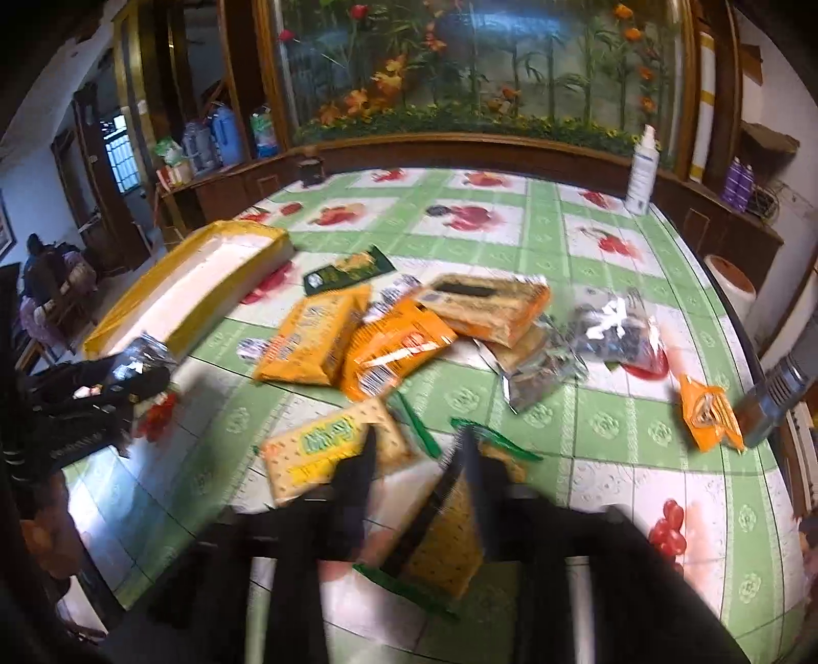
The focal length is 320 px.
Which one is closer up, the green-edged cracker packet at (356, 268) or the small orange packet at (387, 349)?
The small orange packet is closest.

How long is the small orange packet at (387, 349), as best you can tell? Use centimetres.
I'd say 8.7 cm.

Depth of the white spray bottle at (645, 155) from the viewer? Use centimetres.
Depth: 34.8 cm.

